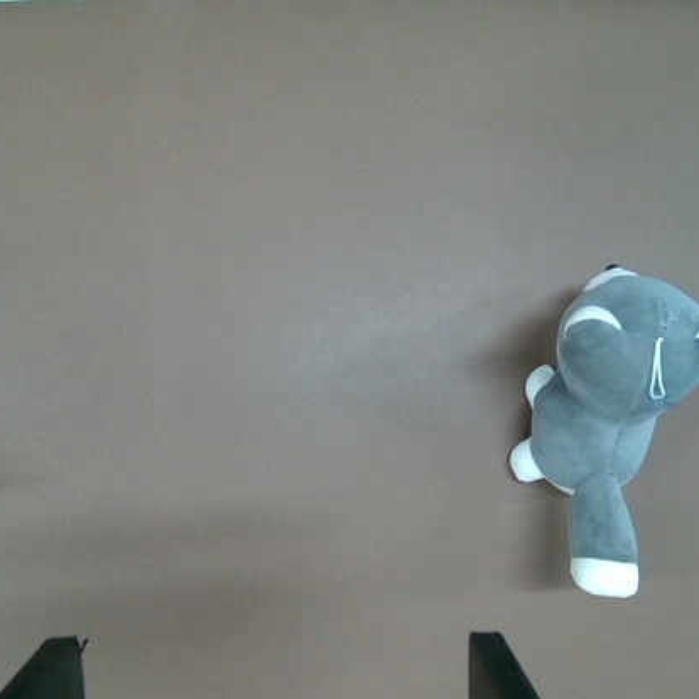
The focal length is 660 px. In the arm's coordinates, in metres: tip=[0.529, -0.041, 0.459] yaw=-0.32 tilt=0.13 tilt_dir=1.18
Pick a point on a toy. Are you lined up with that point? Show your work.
Toy: pixel (637, 345)
Where the gripper would land: (300, 476)
Offset right in the picture ≈ 0.255 m
Offset up in the picture ≈ 0.107 m
Picture right, in the arm's axes = (cos(yaw), sin(yaw)) = (cos(-0.32), sin(-0.32)) = (0.949, -0.315)
Picture up, in the arm's axes = (-sin(yaw), cos(yaw)) = (0.315, 0.949)
Move = offset right * picture right + offset up * picture up = 0.255 * (0.949, -0.315) + 0.107 * (0.315, 0.949) = (0.276, 0.021) m
Target = tip + move = (0.529, -0.041) + (0.276, 0.021) = (0.805, -0.020) m
Distance to move = sqrt(0.276^2 + 0.021^2) = 0.277 m
Lined up (within 0.02 m)? 0.277 >= 0.02, so no
